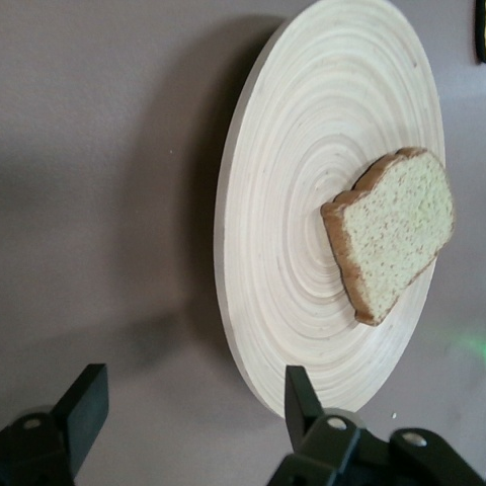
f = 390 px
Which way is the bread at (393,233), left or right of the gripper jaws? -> Right
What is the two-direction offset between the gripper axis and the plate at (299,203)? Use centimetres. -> 6.7 cm right, then 8.3 cm up
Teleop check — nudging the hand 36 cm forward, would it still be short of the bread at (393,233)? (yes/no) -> No
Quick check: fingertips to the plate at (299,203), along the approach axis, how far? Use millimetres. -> ~126 mm
